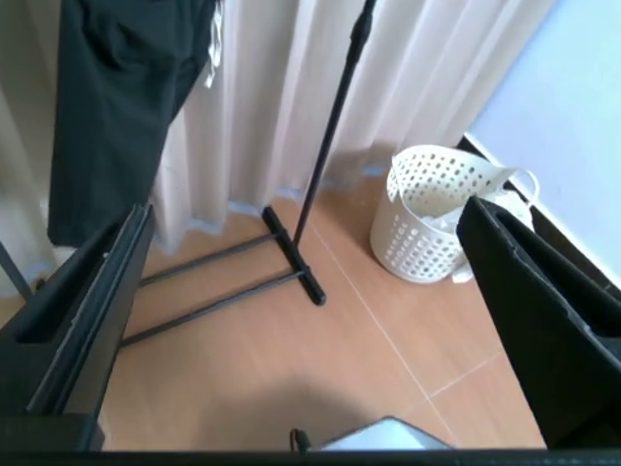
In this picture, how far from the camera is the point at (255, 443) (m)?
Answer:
1.079 m
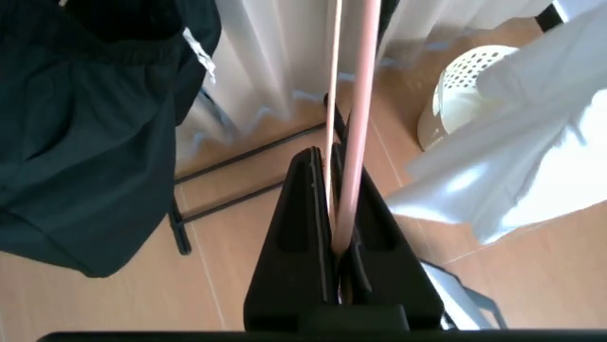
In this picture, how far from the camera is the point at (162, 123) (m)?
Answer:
0.472 m
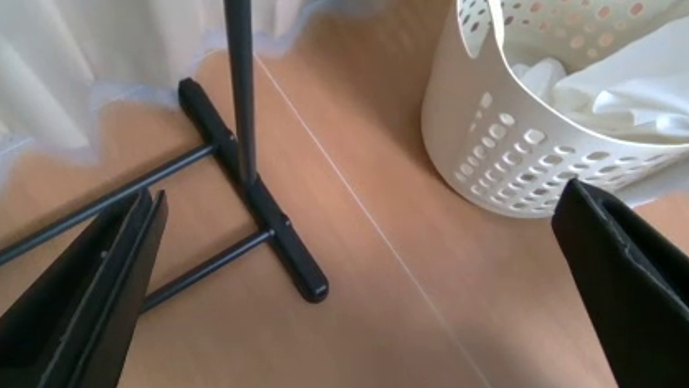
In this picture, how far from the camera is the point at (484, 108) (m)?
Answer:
0.629 m
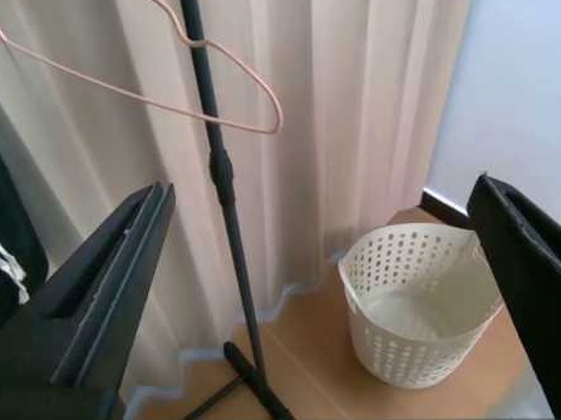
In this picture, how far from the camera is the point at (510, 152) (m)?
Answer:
1.277 m
